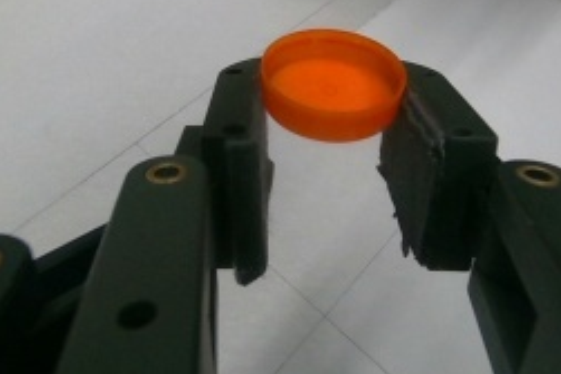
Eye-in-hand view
Could you tell me the width of the shallow orange plastic cap at (334, 77), in millimeters? -> Around 32 mm.
depth from camera for the shallow orange plastic cap at (334, 77)
I need it in millimeters. -> Around 117 mm.
